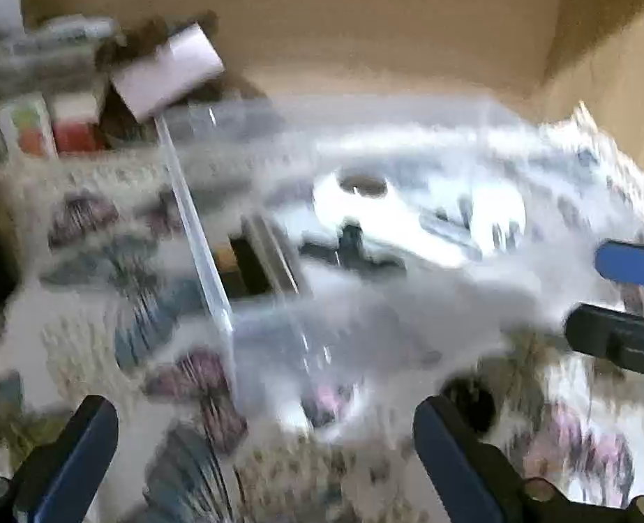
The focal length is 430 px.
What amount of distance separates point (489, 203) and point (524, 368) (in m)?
0.112

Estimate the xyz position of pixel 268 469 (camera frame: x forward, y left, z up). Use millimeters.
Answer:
(155, 19, -83)

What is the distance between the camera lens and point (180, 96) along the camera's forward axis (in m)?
0.273

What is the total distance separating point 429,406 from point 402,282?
4.9cm

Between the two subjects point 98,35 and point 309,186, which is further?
point 309,186

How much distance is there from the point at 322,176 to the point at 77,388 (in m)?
0.227

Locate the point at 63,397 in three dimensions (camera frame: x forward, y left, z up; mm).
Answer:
(161, 116, -62)

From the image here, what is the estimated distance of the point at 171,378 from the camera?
0.586 ft

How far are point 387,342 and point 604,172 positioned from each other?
0.419m

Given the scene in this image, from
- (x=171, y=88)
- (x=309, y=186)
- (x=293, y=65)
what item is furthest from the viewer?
(x=293, y=65)

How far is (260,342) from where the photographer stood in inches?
5.28

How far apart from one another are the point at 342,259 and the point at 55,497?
195mm

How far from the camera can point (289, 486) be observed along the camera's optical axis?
0.152 metres

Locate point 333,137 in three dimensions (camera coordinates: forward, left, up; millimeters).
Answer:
(344, -11, 102)

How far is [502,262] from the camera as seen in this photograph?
166 millimetres

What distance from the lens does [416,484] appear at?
0.523 feet

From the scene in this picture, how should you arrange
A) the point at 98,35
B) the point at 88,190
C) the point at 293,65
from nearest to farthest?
1. the point at 98,35
2. the point at 88,190
3. the point at 293,65

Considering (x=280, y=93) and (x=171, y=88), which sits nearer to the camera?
(x=171, y=88)

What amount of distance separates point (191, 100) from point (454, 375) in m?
0.247

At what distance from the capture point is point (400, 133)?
1.225 feet

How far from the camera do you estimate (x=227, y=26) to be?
1.034 ft

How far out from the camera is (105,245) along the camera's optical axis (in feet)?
0.744

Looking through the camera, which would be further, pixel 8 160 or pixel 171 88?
pixel 171 88
